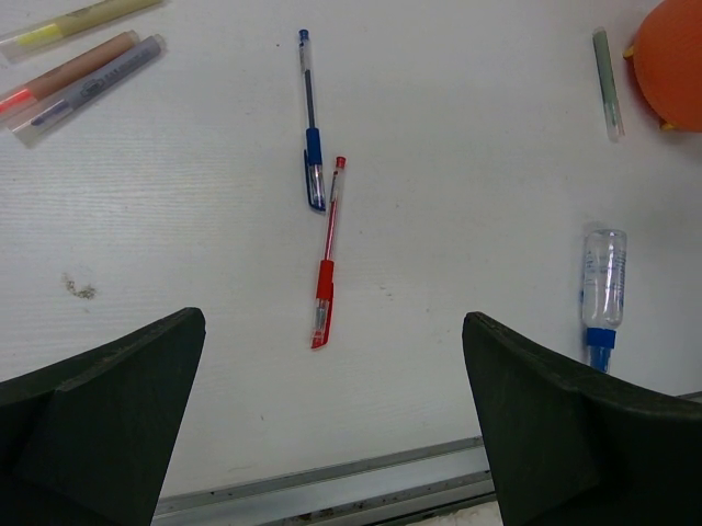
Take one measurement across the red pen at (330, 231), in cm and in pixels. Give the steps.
Real span ≈ 14.6 cm
Edges: (319, 347), (338, 157)
Span in pixels = √((338 - 319)² + (347 - 157)²) = 191 px
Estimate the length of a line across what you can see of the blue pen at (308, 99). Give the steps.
Real span ≈ 14.8 cm
Edges: (303, 29), (316, 210)
Span in pixels = √((316 - 303)² + (210 - 29)²) = 181 px
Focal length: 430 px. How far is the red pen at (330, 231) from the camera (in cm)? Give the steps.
Distance = focal length · real span / span in pixels = 430 · 14.6 / 191 = 32.9 cm
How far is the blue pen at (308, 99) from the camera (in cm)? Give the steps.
Distance = focal length · real span / span in pixels = 430 · 14.8 / 181 = 35.2 cm
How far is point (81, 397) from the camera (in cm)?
8.2
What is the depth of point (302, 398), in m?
0.308
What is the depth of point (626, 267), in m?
0.414
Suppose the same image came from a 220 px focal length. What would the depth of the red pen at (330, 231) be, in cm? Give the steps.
Distance = focal length · real span / span in pixels = 220 · 14.6 / 191 = 16.8 cm
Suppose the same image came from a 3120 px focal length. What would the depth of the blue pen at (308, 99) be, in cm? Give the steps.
Distance = focal length · real span / span in pixels = 3120 · 14.8 / 181 = 255.1 cm
